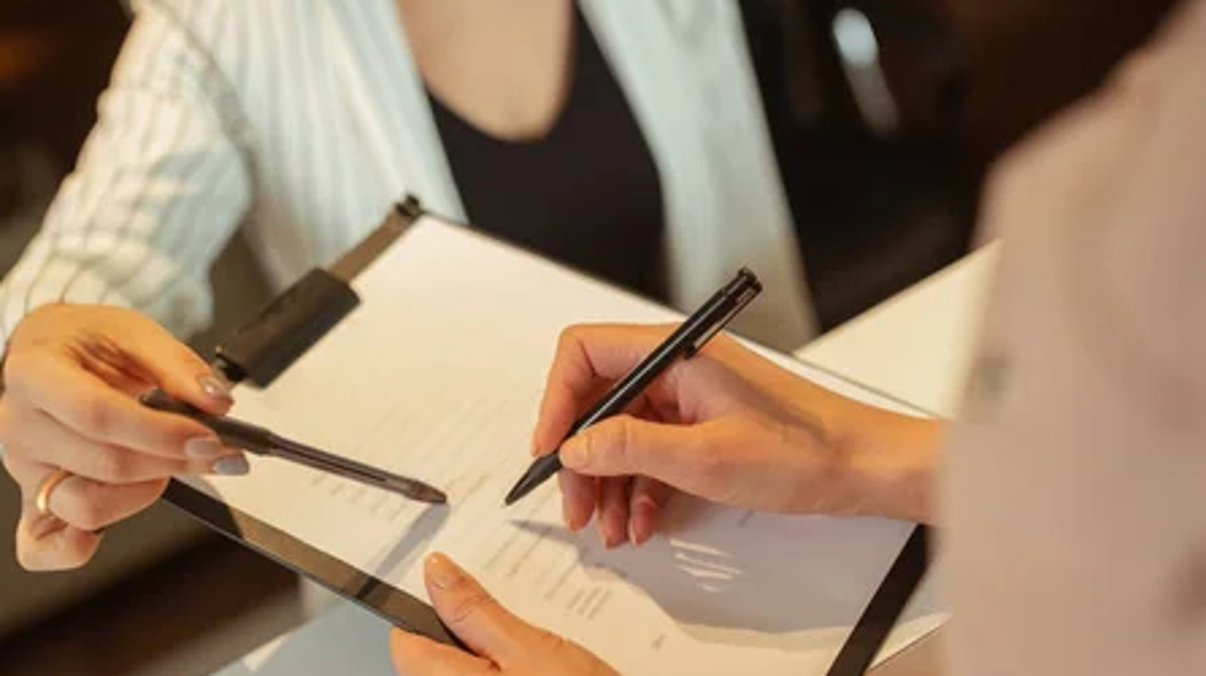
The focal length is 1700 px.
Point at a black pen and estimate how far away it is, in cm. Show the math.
Pixel: (293, 450)
Edges: (141, 398), (447, 501)
Span in the image = √((447 - 141)² + (501 - 398)²) = 323 px
Actual span ≈ 12.7 cm
Distance = focal length · actual span / span in the image = 1700 · 12.7 / 323 = 66.8 cm
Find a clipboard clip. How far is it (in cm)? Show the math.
Pixel: (306, 309)
Edges: (225, 377), (420, 204)
Span in the image = √((420 - 225)² + (377 - 204)²) = 261 px
Actual span ≈ 11.7 cm
Distance = focal length · actual span / span in the image = 1700 · 11.7 / 261 = 76.2 cm
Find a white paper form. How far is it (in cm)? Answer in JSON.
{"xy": [471, 439], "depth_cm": 71.1}
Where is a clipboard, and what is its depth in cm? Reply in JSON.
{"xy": [415, 615], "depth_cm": 64.6}
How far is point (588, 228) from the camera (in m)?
1.014
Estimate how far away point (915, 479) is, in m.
0.655
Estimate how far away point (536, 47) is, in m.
0.976
